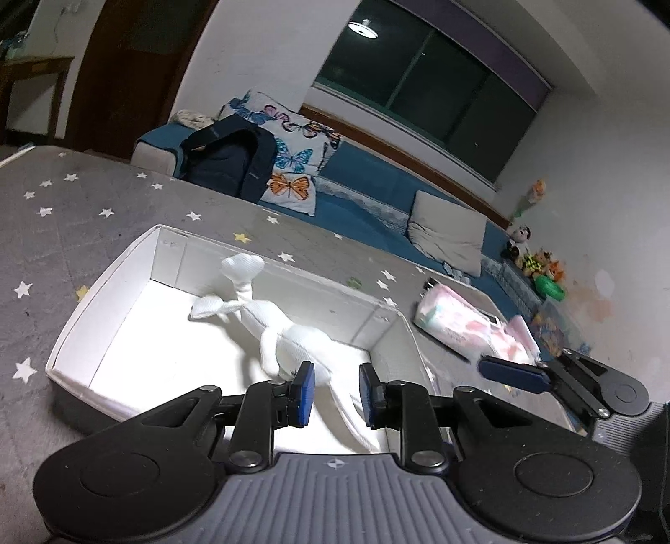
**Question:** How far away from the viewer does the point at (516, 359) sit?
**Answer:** about 44.9 cm

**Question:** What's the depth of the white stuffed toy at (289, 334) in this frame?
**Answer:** about 26.0 cm

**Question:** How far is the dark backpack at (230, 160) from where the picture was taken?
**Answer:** about 110.9 cm

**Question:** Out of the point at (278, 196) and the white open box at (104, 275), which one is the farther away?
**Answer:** the point at (278, 196)

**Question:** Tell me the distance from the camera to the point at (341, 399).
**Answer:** about 25.2 cm

